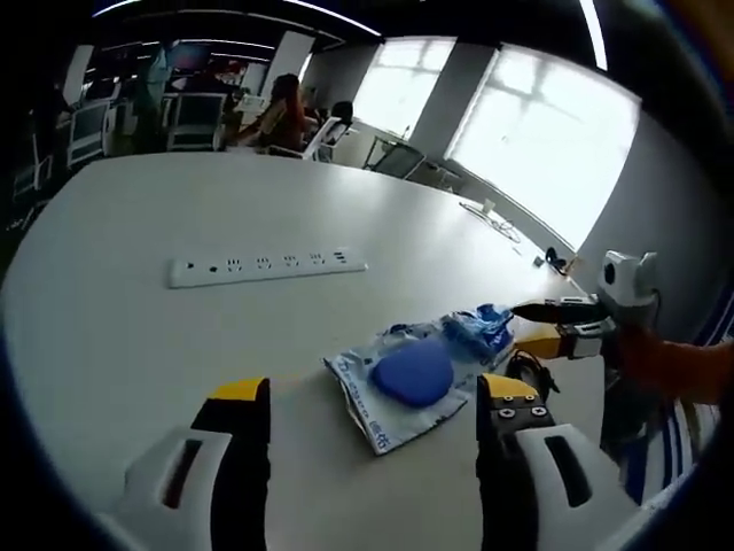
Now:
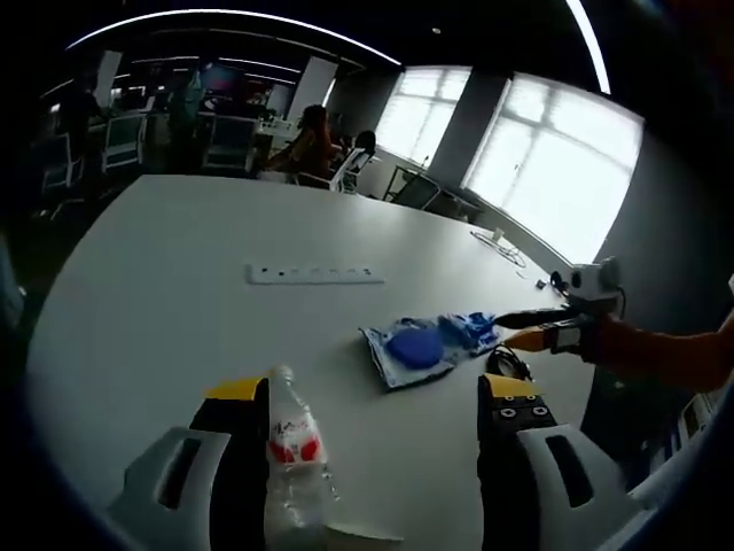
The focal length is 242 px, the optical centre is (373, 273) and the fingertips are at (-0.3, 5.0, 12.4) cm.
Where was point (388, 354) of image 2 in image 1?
[373, 391]
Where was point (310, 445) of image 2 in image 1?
out of view
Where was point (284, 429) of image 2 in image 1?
out of view
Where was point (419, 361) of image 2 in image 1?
[420, 397]
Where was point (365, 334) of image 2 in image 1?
[333, 368]
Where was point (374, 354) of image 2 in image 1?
[350, 400]
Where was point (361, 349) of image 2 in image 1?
[333, 389]
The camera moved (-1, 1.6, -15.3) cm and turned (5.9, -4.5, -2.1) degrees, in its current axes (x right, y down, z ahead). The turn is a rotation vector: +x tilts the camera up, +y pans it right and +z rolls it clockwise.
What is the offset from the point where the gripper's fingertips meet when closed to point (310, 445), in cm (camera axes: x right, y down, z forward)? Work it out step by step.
Match in image 1: out of view, so can't triangulate
Estimated depth ≈ 16.7 cm
Right of the camera ≈ -5.6 cm
Down from the camera ≈ 15.1 cm
Offset = (right, down, depth) - fingertips = (-5.6, 15.1, 16.7) - (-0.3, 5.0, 12.4) = (-5.3, 10.1, 4.3) cm
Would closing now pinch that exact spot? no
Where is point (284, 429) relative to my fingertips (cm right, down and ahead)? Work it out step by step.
Match in image 1: out of view, so can't triangulate
Estimated depth ≈ 17.1 cm
Right of the camera ≈ -7.9 cm
Down from the camera ≈ 13.9 cm
Offset = (right, down, depth) - fingertips = (-7.9, 13.9, 17.1) - (-0.3, 5.0, 12.4) = (-7.6, 8.9, 4.7) cm
Would closing now pinch that exact spot? no
